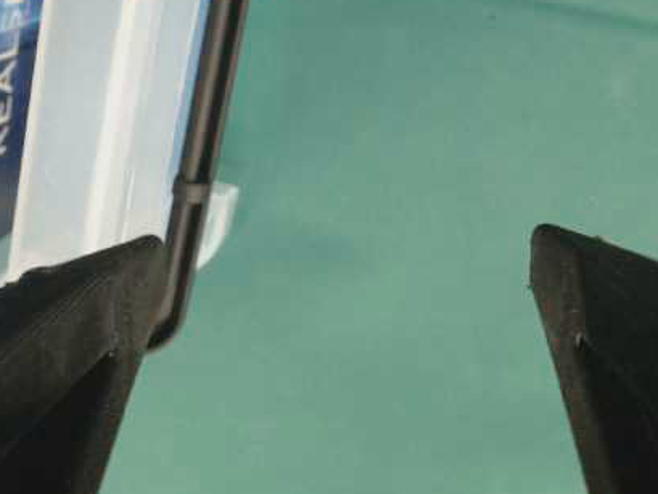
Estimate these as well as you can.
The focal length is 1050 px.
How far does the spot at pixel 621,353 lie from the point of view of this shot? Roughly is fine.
5 in
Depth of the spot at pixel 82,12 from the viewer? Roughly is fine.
8 in
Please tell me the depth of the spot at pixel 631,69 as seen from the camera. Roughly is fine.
13 in
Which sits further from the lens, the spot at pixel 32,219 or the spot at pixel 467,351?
The spot at pixel 467,351
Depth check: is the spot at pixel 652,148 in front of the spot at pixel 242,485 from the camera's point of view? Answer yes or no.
Yes
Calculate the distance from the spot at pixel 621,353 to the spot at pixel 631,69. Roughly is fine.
9 in
